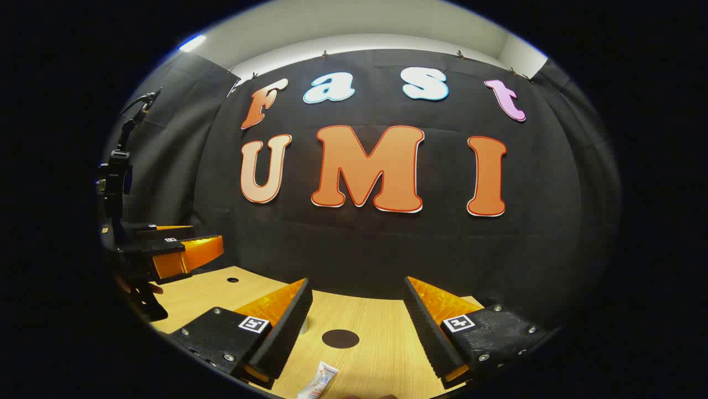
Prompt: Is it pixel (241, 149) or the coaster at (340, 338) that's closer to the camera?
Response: coaster at (340, 338)

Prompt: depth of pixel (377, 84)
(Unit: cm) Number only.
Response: 54.7

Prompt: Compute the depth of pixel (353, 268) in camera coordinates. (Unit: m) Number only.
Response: 0.572

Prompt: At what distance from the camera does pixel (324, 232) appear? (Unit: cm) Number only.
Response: 58.5

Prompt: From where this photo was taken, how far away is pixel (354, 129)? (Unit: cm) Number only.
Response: 55.2

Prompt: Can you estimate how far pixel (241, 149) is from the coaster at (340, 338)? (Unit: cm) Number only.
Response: 93.0

